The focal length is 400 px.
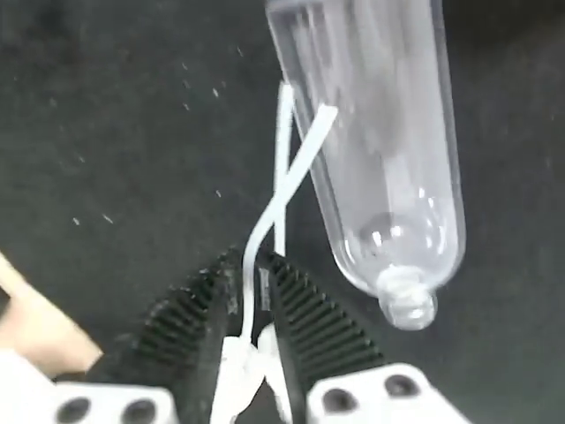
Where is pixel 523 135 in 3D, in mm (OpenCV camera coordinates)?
(95, -28, 156)

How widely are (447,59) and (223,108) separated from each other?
7.8 cm

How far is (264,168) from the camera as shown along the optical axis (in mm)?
141

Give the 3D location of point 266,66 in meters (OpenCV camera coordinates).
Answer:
(-0.003, -0.045, 0.128)

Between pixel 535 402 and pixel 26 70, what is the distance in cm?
27.7

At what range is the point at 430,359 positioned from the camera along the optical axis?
0.19m

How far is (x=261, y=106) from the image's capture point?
13.2 cm

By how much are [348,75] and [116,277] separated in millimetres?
108

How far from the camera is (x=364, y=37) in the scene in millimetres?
128

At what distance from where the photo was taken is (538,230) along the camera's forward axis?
174 millimetres

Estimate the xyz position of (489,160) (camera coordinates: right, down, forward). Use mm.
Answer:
(83, -19, 157)

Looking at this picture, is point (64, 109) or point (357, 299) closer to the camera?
point (64, 109)

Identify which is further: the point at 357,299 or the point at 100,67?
the point at 357,299

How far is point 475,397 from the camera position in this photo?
0.21 metres

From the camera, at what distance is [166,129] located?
5.12 inches

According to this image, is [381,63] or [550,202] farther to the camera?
[550,202]

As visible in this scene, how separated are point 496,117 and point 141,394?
148mm

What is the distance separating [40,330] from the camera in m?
0.15

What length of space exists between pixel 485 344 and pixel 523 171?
0.283 ft

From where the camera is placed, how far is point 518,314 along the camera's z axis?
0.19 meters

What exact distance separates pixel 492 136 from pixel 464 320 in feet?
0.28
